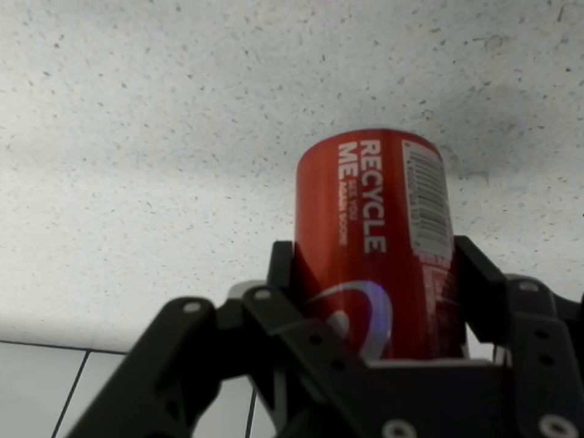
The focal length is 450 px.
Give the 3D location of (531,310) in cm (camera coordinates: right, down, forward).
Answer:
(6.0, 2.3, 11.3)

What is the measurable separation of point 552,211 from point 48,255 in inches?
14.47

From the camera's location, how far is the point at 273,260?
0.146 meters

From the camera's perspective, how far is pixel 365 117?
221 millimetres

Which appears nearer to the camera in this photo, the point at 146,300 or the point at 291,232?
the point at 291,232

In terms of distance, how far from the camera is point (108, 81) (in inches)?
8.71

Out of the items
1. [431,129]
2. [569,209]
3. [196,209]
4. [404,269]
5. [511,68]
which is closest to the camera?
[404,269]

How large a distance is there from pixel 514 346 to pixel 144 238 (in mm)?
283

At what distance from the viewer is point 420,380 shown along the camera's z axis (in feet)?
0.302

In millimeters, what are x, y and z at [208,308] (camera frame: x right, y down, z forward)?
(-22, 23, 115)

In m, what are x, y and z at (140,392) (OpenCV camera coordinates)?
(-0.030, 0.034, 0.087)

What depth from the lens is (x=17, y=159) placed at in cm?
27.5

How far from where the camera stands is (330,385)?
0.081 m

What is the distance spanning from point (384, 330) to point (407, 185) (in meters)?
0.048

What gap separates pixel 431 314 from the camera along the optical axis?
125 mm

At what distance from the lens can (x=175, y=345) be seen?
0.329ft

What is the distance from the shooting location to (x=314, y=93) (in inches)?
8.41

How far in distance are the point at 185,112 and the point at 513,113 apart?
160 millimetres

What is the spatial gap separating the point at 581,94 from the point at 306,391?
0.622ft

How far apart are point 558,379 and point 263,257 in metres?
0.258

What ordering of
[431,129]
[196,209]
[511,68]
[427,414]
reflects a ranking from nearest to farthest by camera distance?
[427,414] → [511,68] → [431,129] → [196,209]

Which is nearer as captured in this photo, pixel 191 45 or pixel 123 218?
pixel 191 45

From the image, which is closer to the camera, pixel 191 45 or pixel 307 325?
pixel 307 325
